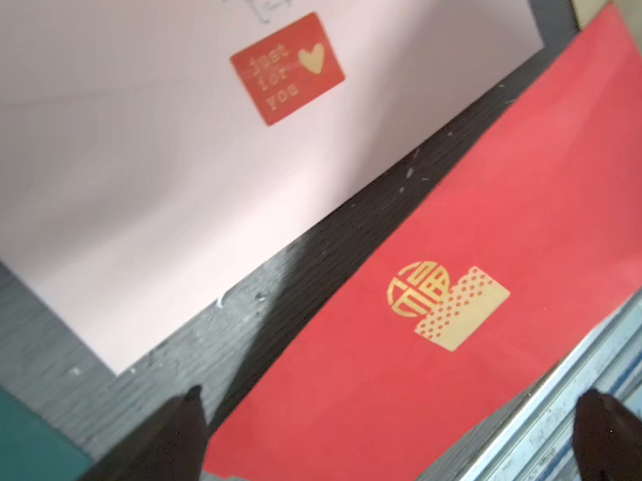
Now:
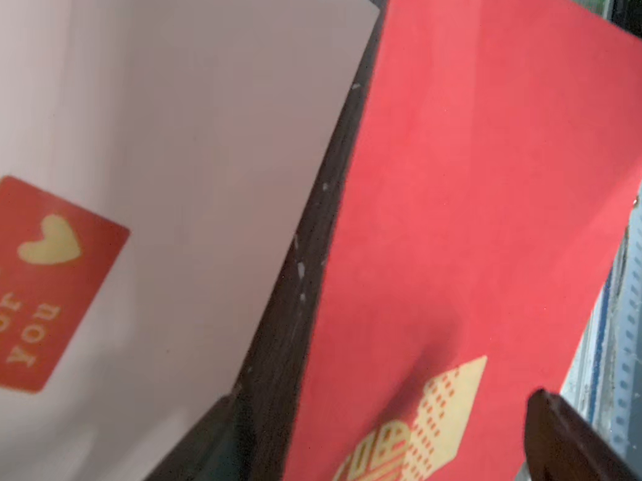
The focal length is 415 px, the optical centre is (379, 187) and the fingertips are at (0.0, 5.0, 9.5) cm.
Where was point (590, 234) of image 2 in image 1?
[617, 271]
